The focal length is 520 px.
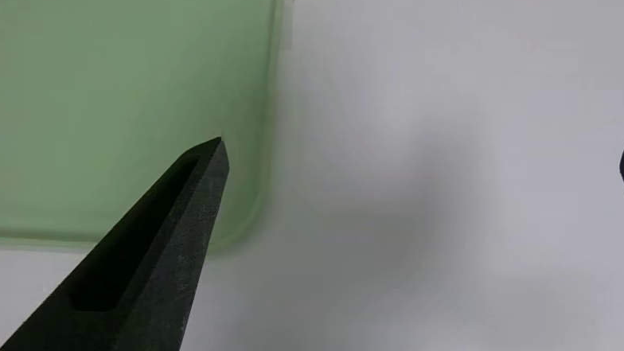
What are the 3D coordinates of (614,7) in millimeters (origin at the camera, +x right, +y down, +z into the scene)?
(158, -88, 252)

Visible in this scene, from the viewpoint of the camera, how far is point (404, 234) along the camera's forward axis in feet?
0.809

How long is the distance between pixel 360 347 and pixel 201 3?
0.198 m

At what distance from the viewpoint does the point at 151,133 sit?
0.278 m

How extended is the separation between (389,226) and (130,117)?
0.146 meters

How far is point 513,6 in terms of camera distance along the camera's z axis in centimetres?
26.1

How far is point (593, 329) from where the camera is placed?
22.3cm

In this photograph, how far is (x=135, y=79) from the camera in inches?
11.26

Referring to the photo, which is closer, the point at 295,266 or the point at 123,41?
the point at 295,266

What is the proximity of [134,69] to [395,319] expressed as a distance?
0.614 ft

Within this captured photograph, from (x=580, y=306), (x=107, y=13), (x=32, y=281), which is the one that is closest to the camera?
(x=580, y=306)

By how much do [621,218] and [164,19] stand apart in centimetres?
25.7

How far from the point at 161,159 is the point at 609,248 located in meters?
0.225

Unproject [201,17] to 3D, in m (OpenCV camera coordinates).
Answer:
(-0.058, -0.085, 0.287)

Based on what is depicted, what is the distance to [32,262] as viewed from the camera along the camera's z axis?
10.81 inches

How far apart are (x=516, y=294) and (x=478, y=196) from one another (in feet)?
0.162

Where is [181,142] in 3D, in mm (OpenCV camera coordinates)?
(-65, -17, 275)

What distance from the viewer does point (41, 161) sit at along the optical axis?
285 millimetres

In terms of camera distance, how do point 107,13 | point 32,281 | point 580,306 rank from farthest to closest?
point 107,13 → point 32,281 → point 580,306

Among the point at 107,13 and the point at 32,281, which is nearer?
the point at 32,281

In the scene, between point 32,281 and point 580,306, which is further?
point 32,281

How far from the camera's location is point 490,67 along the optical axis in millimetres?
256

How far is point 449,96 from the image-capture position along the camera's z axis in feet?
0.842
